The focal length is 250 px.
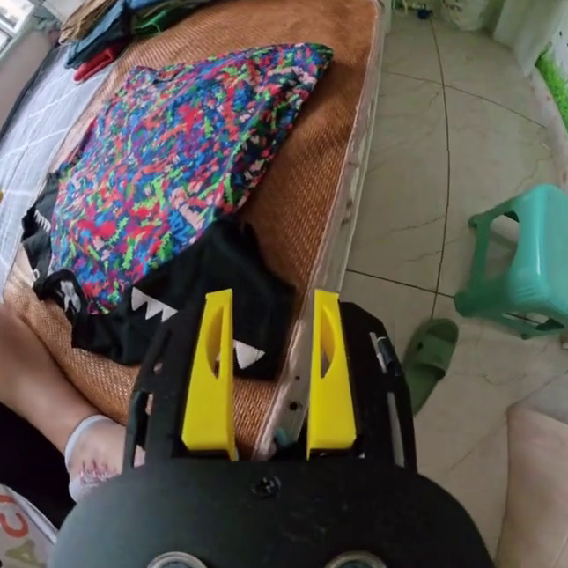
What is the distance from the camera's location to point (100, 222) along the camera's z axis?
1.226 ft

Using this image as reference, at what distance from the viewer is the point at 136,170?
1.231 ft

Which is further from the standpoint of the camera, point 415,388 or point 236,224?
point 415,388

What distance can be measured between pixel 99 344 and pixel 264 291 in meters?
0.293

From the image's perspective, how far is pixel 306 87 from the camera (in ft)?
1.065

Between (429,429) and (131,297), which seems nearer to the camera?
(131,297)

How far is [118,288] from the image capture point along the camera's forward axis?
1.115 ft

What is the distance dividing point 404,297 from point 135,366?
86.1 centimetres

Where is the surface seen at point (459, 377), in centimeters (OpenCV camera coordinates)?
(66.4, 34.3, 75.6)

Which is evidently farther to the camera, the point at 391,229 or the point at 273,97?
the point at 391,229

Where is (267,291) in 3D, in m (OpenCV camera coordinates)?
(-0.018, 0.008, 0.267)

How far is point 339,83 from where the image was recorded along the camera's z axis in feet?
1.068

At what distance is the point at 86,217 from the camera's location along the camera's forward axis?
38.9 centimetres

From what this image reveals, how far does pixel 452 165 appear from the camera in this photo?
88.1cm

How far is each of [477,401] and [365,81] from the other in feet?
3.549

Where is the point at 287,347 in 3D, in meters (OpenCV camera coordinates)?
(0.004, 0.071, 0.273)

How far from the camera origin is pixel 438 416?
2.462 feet

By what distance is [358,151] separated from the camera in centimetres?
32.9

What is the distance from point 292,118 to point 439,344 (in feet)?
2.623

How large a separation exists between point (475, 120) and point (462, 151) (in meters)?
0.282

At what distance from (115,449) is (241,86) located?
0.595 meters
